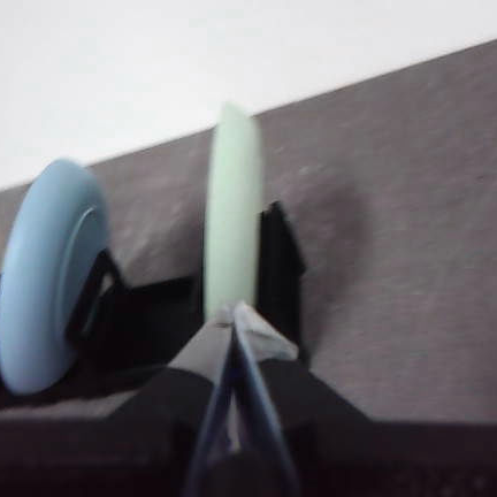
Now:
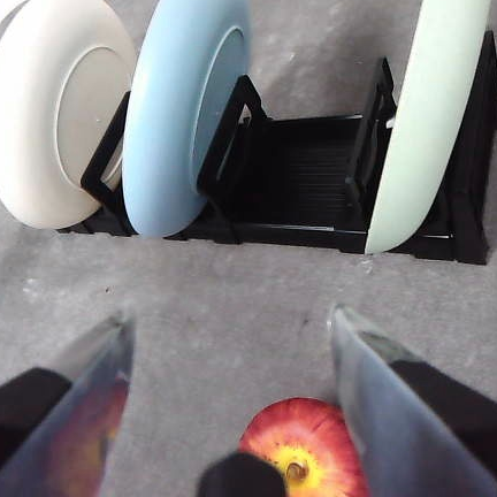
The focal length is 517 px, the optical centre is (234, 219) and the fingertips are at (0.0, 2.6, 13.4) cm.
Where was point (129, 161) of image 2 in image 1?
[2, 314]
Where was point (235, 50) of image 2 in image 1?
[95, 226]
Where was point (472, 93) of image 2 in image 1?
[263, 230]
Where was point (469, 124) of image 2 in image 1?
[270, 257]
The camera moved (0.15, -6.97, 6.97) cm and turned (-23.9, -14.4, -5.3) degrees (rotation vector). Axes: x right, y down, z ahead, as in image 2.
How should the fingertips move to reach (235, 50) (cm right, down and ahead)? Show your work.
Same point in image 1: (95, 226)
Lens distortion: small
Without the rotation = (95, 226) rotated by (23.9, 14.4, 5.3) degrees = (234, -7)
Shift in y = -7 - 50 = -57 px
Pixels from centre = -7 - 219 = -226 px
Depth = (focal length · move down - pixels from centre · move ahead) / shift = (517 · (-6.97) - (-226) · 6.97) / (-57) = (-3603.49 - (-1575.22)) / (-57) = -2028.27 / (-57) = 35.6 cm
Right of the camera = (x - centre x) · depth / focal length = (235 - 234) · 35.6 / 517 = 0.1 cm
Down from the camera = (y - centre y) · depth / focal length = (50 - 219) · 35.6 / 517 = -11.6 cm
Offset = (right, down, depth) - fingertips = (0.1, -11.6, 35.6) - (0.0, 2.6, 13.4) = (0.1, -14.2, 22.2) cm
Between the fingers? no
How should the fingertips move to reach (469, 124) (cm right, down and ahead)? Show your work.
Same point in image 1: (270, 257)
Lens distortion: small
Without the rotation = (270, 257) rotated by (23.9, 14.4, 5.3) degrees = (421, 39)
Shift in y = 39 - 124 = -85 px
Pixels from centre = 39 - 219 = -180 px
Depth = (focal length · move down - pixels from centre · move ahead) / shift = (517 · (-6.97) - (-180) · 6.97) / (-85) = (-3603.49 - (-1254.6)) / (-85) = -2348.89 / (-85) = 27.6 cm
Right of the camera = (x - centre x) · depth / focal length = (469 - 234) · 27.6 / 517 = 12.5 cm
Down from the camera = (y - centre y) · depth / focal length = (124 - 219) · 27.6 / 517 = -5.1 cm
Offset = (right, down, depth) - fingertips = (12.5, -5.1, 27.6) - (0.0, 2.6, 13.4) = (12.5, -7.7, 14.2) cm
Between the fingers? no
